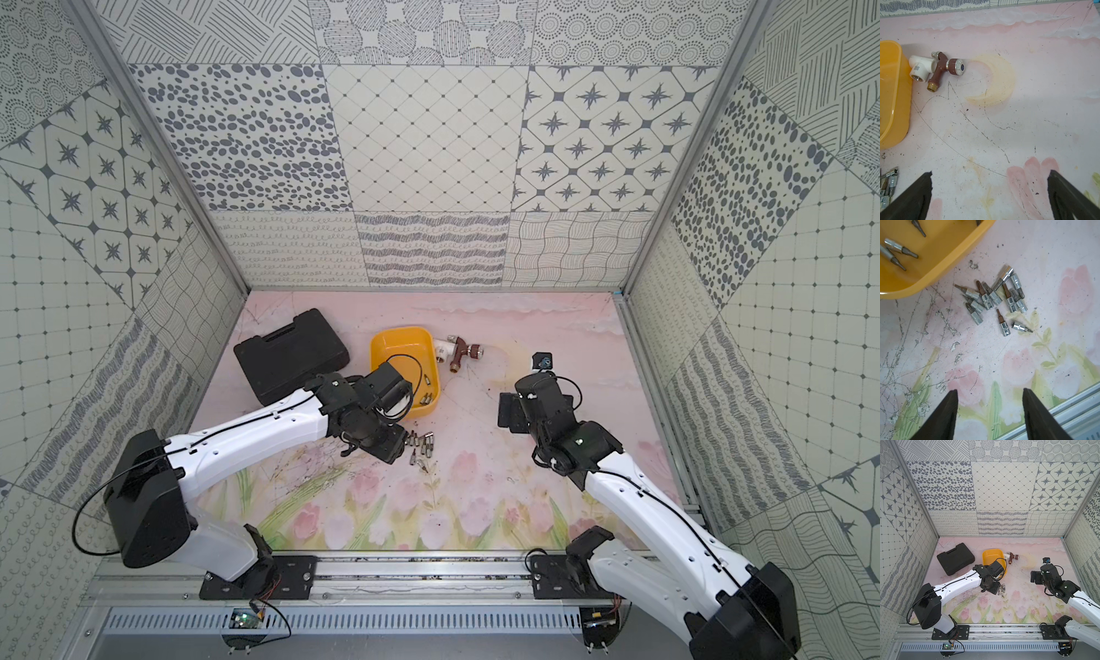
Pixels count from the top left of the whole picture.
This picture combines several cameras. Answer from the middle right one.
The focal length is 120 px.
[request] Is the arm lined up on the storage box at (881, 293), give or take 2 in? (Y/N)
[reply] N
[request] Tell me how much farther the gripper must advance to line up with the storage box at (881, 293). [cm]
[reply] 4 cm
